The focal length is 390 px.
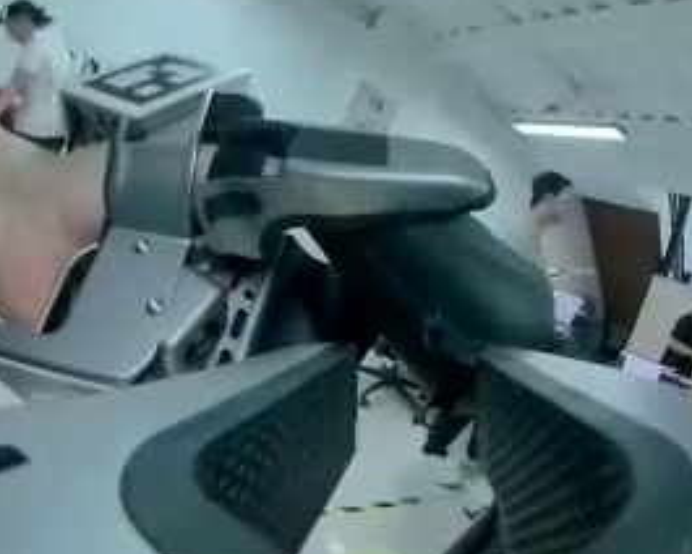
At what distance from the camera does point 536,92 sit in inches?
135.70

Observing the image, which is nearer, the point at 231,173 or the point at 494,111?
the point at 231,173

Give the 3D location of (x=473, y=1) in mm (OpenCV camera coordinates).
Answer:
(956, -2089, 2408)

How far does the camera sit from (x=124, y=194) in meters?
0.128

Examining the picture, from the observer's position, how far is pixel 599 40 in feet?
6.166

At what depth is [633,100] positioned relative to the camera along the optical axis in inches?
104.55

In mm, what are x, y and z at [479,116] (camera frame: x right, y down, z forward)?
(1477, -1753, 3945)

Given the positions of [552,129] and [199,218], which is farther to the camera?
[552,129]

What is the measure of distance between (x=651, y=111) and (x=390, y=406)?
10.916ft

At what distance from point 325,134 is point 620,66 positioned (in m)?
3.376

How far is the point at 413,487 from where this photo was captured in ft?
6.697

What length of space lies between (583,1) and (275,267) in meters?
2.813

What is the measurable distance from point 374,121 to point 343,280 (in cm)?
364.9

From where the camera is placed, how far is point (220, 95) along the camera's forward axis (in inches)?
5.82

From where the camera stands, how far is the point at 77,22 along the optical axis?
7.780 ft

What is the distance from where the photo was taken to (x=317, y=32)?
3.053 metres

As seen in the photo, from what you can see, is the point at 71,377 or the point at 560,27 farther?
the point at 560,27

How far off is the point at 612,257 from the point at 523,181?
2.573m

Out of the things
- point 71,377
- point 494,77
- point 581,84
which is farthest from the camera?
point 494,77

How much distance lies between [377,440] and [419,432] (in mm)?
382

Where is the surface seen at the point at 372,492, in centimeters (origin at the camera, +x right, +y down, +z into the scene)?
(10.0, 104.8, 190.7)

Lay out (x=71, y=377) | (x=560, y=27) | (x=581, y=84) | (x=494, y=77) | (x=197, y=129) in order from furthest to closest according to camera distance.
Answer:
(x=494, y=77) → (x=581, y=84) → (x=560, y=27) → (x=197, y=129) → (x=71, y=377)

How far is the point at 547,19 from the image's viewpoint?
2.162 m
